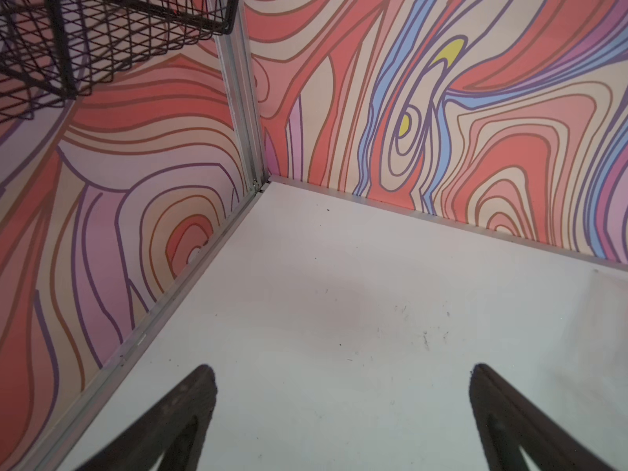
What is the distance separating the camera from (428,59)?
1.112 feet

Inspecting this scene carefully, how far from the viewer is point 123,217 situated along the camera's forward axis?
12.65 inches

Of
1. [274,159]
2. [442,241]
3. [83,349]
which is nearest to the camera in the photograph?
[83,349]

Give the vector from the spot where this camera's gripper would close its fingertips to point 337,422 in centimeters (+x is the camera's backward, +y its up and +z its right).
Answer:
(-16.8, -12.4, 1.6)

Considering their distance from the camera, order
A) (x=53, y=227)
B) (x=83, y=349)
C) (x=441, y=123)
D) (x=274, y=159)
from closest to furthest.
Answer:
1. (x=53, y=227)
2. (x=83, y=349)
3. (x=441, y=123)
4. (x=274, y=159)

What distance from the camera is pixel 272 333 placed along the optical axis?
1.072ft

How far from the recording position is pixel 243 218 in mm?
460

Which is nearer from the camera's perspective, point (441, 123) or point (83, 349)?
point (83, 349)

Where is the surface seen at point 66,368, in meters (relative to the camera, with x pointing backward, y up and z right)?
(-0.302, -0.127, -0.252)

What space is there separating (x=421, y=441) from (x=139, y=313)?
368 mm

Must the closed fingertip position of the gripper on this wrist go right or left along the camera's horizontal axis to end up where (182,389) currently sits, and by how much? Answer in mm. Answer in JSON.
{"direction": "left", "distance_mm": 51}

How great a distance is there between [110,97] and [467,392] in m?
0.462

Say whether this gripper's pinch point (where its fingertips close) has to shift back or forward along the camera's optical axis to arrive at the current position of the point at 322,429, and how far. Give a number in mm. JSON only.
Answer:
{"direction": "forward", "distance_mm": 165}

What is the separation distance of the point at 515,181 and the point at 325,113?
1.072 feet

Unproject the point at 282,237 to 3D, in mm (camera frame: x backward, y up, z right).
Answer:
(-428, -3, -48)

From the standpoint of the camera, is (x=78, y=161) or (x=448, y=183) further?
(x=448, y=183)

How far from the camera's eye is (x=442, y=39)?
12.64 inches

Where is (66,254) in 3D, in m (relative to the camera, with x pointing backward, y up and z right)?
(-0.278, -0.017, -0.233)

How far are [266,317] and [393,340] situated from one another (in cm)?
15.9

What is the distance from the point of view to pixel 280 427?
265mm

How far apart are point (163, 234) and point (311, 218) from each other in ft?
0.708

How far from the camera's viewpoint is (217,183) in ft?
1.511

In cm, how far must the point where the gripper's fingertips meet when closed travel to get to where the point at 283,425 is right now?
21.4

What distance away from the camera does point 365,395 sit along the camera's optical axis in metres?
0.275

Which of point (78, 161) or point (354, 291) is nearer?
point (78, 161)

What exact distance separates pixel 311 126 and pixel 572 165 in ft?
1.335

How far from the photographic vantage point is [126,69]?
0.284 meters
